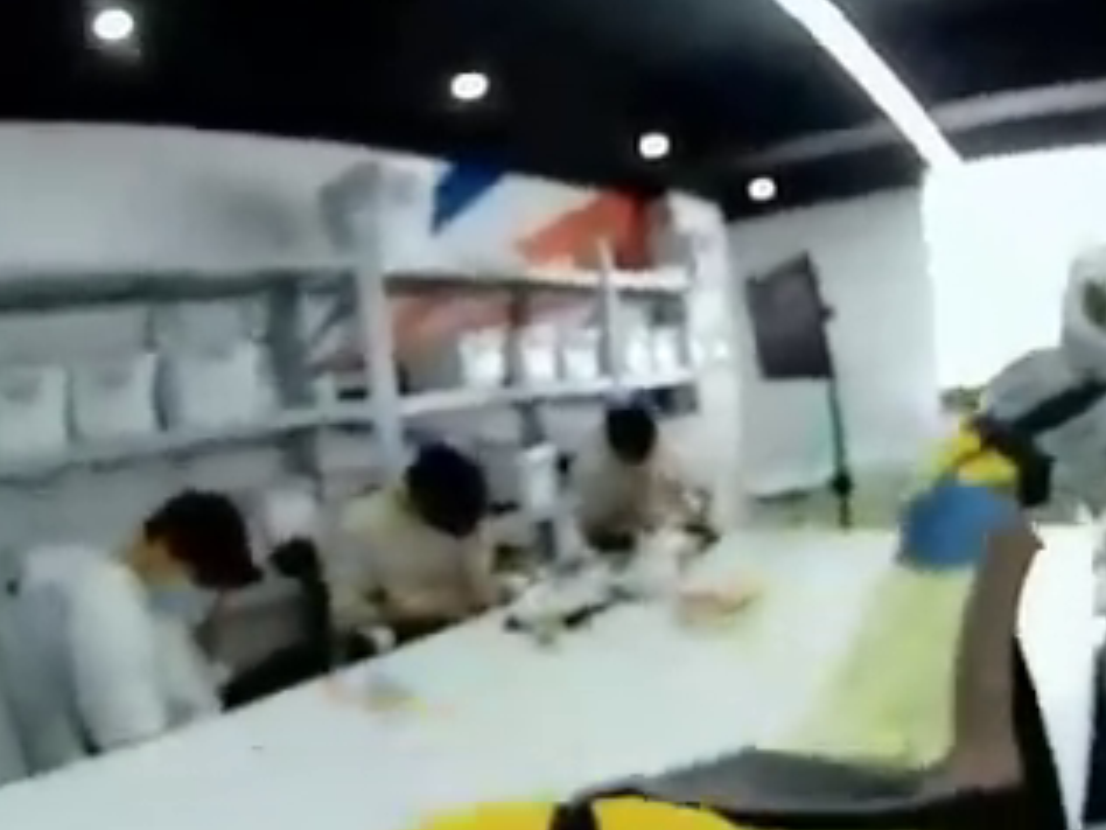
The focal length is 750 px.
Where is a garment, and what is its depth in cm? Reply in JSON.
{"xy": [397, 569], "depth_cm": 200.7}
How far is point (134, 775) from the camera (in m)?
0.903
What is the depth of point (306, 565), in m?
2.487
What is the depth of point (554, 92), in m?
3.924
